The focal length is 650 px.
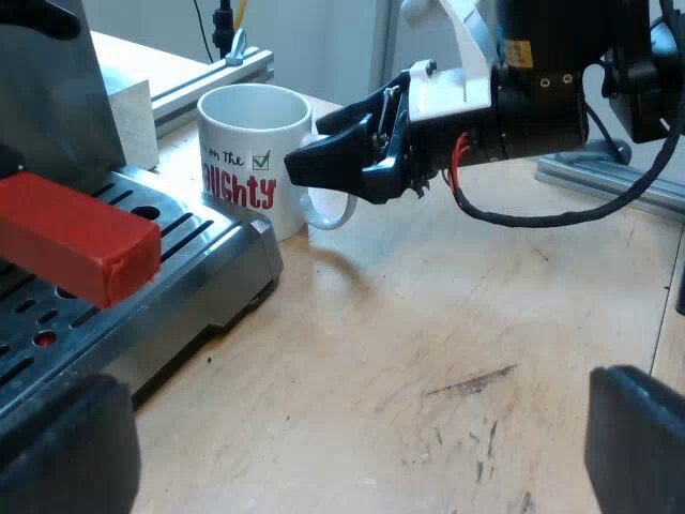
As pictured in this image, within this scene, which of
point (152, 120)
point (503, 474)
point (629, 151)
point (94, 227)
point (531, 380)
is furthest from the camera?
point (629, 151)

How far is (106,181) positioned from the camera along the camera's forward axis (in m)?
0.436

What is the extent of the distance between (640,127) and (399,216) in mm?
213

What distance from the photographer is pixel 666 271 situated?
509 millimetres

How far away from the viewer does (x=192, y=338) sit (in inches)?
14.62

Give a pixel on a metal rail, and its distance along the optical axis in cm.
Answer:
[214,75], 67.2 cm

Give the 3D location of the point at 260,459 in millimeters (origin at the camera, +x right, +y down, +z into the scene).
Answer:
(-47, 98, 340)

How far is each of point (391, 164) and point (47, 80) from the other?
0.681 feet

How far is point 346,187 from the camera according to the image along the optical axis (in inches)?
16.77

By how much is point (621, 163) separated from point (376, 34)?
3.034ft

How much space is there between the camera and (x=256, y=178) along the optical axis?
1.490ft

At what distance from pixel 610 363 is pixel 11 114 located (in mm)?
390

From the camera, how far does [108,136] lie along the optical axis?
1.449 feet

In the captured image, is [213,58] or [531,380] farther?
[213,58]

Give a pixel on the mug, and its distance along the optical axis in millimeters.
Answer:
(252, 161), 445 millimeters

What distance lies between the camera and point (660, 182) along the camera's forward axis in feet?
1.963

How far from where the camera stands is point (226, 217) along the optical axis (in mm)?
413

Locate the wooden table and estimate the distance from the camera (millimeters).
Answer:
(428, 353), 413 millimeters

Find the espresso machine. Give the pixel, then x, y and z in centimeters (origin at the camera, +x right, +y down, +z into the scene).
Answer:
(230, 273), at (-7.2, 0.0, 38.9)

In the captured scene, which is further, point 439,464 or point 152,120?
point 152,120

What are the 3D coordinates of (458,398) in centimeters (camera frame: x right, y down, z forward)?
(6.4, 7.4, 38.5)
